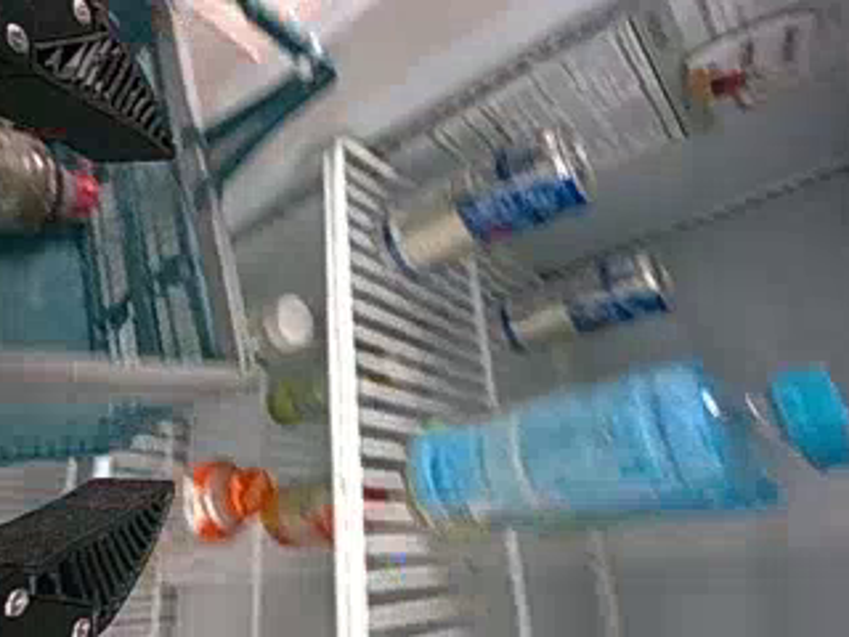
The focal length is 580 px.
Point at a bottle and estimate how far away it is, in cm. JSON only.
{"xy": [632, 444], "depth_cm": 25.5}
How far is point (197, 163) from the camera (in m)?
0.323
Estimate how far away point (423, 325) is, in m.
0.406
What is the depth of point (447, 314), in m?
0.436
